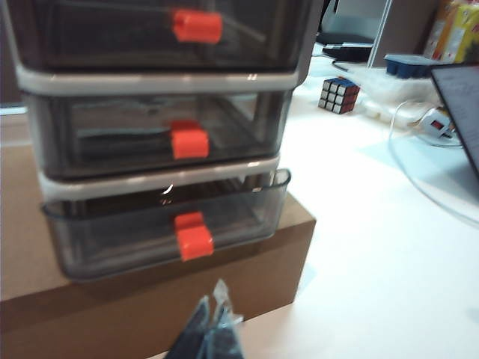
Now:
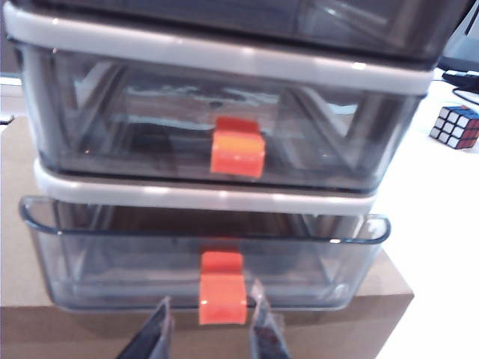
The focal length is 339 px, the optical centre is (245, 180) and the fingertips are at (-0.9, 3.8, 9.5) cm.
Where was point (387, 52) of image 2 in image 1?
[267, 66]
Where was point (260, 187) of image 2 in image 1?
[205, 164]
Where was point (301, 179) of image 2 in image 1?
[230, 154]
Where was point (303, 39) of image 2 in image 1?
[215, 65]
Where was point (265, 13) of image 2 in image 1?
[183, 52]
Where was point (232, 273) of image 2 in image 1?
[197, 225]
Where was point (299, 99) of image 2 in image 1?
[219, 102]
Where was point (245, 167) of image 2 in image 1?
[198, 152]
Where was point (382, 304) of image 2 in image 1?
[297, 231]
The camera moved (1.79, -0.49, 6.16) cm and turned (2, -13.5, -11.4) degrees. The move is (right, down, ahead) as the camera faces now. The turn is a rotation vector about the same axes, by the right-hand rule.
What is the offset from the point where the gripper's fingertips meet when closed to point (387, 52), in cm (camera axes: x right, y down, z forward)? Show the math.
In image 1: (267, 66)
Lens distortion: small
With the camera's turn undone = (267, 66) rotated by (-2, 13.5, 11.4) degrees = (371, 88)
Disparity in y = 88 - 52 = 36 px
Pixels from centre = 88 - 180 = -92 px
Depth = (focal length * move down - pixels from centre * move ahead) / disparity = (339 * (-0.49) - (-92) * 6.16) / 36 = (-166.11 - (-566.72)) / 36 = 400.61 / 36 = 11.1 cm
Right of the camera = (x - centre x) * depth / focal length = (387 - 245) * 11.1 / 339 = 4.6 cm
Down from the camera = (y - centre y) * depth / focal length = (52 - 180) * 11.1 / 339 = -4.2 cm
From the fingertips = (right, down, depth) - fingertips = (4.6, -4.2, 11.1) - (-0.9, 3.8, 9.5) = (5.5, -8.0, 1.6) cm
If I closed now, would that point be between the fingertips? no
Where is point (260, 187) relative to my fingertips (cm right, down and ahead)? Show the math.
In image 1: (205, 164)
Lens distortion: small
With the camera's turn undone = (205, 164) rotated by (-2, 13.5, 11.4) degrees = (288, 176)
Disparity in x = 288 - 260 = 28 px
Pixels from centre = 288 - 245 = 43 px
Depth = (focal length * move right - pixels from centre * move ahead) / disparity = (339 * 1.79 - 43 * 6.16) / 28 = (606.81 - 264.88) / 28 = 341.93 / 28 = 12.2 cm
Right of the camera = (x - centre x) * depth / focal length = (260 - 245) * 12.2 / 339 = 0.5 cm
Down from the camera = (y - centre y) * depth / focal length = (187 - 180) * 12.2 / 339 = 0.3 cm
From the fingertips = (right, down, depth) - fingertips = (0.5, 0.3, 12.2) - (-0.9, 3.8, 9.5) = (1.4, -3.5, 2.7) cm
If I closed now, would that point be between the fingertips? no
